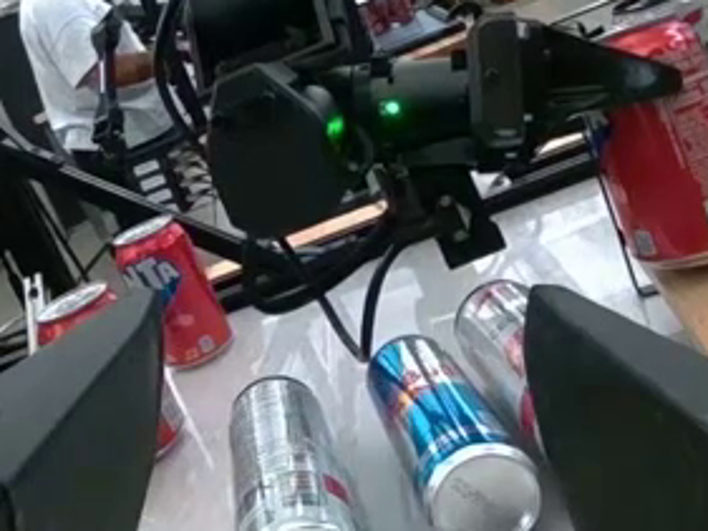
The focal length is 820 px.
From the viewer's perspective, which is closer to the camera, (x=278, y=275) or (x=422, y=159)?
(x=422, y=159)

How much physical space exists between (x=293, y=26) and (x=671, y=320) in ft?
0.906

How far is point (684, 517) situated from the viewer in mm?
75

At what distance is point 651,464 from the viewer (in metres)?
0.080

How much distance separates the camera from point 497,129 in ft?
1.193

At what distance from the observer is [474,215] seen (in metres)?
0.418

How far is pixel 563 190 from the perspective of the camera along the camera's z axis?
76.0 centimetres

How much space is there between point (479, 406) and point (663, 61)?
18.8cm

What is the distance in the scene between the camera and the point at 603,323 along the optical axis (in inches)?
3.63

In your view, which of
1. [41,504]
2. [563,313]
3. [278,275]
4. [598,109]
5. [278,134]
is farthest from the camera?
[278,275]

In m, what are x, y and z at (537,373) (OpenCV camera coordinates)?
(0.022, 0.013, 0.104)

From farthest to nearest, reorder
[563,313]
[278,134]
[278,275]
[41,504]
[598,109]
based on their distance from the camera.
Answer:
1. [278,275]
2. [598,109]
3. [278,134]
4. [563,313]
5. [41,504]

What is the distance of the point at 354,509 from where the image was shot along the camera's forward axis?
1.255 feet

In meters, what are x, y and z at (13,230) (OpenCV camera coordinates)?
(-0.344, -0.035, 0.792)

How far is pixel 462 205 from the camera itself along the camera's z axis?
0.418m

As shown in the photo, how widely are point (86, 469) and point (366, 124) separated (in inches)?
12.43

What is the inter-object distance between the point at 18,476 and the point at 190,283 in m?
0.619

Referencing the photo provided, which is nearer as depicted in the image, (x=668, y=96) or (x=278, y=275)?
(x=668, y=96)

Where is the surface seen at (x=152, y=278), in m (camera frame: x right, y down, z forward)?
(-0.164, 0.010, 0.649)

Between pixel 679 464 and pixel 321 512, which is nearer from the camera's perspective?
pixel 679 464

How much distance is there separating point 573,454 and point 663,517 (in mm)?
18

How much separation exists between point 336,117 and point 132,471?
279 millimetres

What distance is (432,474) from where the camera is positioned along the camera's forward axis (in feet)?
1.211
